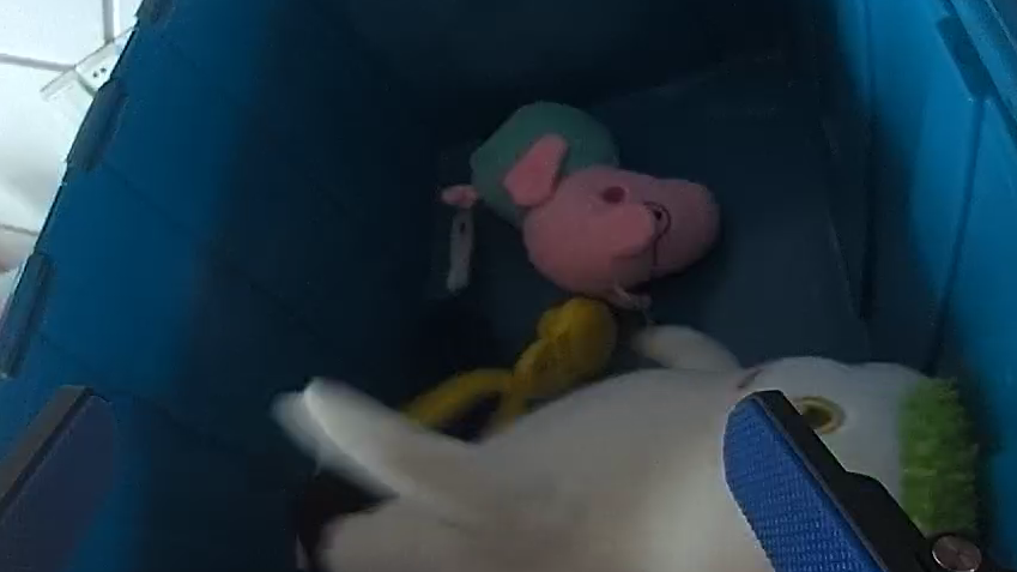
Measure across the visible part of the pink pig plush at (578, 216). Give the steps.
Actual size ≈ 14.1 cm
Edges: (498, 186), (696, 260)
Size in the image = √((696 − 498)² + (260 − 186)²) = 211 px
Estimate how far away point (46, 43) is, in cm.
84.5
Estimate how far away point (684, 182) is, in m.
0.47
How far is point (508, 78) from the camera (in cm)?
58.9
